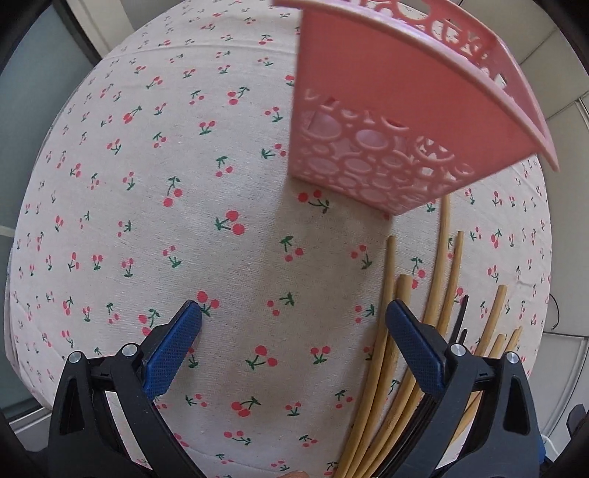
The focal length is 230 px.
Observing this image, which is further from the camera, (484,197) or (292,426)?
(484,197)

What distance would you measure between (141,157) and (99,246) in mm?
66

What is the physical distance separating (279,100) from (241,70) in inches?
1.83

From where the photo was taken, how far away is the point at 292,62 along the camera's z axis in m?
0.135

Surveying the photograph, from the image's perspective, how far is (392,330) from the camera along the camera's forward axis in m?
0.104

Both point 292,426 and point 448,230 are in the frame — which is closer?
point 292,426

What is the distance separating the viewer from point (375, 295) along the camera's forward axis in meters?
0.117

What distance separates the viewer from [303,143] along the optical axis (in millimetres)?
84

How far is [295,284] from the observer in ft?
0.378

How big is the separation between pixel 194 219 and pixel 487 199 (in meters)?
0.212

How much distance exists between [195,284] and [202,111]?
11.0 centimetres

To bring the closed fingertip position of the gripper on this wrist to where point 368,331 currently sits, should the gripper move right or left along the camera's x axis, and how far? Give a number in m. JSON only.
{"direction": "right", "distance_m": 0.041}

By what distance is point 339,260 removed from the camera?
0.118 m

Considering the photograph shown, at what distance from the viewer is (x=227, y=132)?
124 millimetres

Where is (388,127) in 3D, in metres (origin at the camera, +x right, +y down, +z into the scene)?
(0.027, -0.032, 0.055)

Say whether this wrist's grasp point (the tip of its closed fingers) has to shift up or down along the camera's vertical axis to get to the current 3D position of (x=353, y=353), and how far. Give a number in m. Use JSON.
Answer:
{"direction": "down", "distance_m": 0.028}

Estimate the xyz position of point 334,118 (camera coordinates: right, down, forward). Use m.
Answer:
(0.012, -0.037, 0.062)

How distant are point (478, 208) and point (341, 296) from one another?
0.423 ft

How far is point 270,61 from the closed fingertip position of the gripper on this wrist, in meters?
0.173

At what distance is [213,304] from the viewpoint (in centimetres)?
11.1

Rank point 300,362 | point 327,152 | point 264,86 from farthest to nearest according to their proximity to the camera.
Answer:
point 264,86
point 300,362
point 327,152

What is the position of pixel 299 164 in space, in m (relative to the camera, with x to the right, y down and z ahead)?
(0.002, -0.036, 0.105)

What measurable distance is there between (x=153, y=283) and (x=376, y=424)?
0.545ft

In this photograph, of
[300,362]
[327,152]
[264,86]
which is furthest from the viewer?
[264,86]

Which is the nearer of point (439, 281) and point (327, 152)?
point (327, 152)

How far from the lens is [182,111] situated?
124 millimetres

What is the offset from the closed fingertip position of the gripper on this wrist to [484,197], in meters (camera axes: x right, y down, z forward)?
(0.153, -0.069, 0.001)
